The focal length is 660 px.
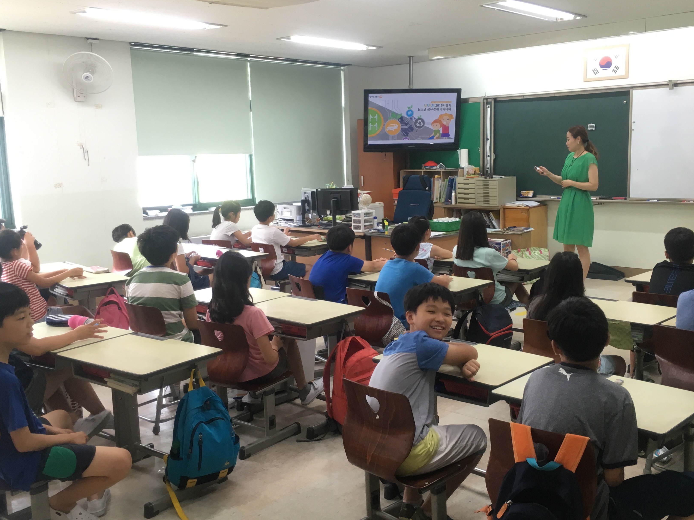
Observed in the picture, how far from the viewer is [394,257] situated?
5.04 m

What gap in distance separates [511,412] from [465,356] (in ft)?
0.92

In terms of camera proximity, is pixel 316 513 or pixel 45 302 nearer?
pixel 316 513

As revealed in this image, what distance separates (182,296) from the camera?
3.58 metres

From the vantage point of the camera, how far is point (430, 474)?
7.60ft

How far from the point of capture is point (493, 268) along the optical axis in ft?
14.9

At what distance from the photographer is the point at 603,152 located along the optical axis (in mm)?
7693

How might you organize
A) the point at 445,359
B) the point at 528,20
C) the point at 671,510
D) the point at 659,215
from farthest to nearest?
the point at 659,215, the point at 528,20, the point at 445,359, the point at 671,510

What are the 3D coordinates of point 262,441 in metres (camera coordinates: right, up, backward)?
(-0.44, -0.95, -3.50)

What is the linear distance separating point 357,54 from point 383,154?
147 centimetres

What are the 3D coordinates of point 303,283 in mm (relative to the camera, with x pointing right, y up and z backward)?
(-285, -153, -4416)

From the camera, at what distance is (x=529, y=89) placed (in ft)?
27.0

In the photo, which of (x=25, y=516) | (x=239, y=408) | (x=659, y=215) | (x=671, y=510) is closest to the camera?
(x=671, y=510)

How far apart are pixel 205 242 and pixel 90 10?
2298 mm

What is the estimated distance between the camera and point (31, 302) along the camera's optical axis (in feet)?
13.5

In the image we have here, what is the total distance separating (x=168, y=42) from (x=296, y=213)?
2319 millimetres

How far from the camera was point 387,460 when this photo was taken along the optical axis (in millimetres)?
2253

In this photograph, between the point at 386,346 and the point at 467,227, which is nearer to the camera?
the point at 386,346

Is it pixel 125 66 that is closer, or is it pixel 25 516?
pixel 25 516

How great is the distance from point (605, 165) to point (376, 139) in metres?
2.98

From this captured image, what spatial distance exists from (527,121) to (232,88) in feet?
12.3

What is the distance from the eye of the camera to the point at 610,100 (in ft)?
24.7

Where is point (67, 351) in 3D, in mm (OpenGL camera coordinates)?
(-1252, -409, -3020)
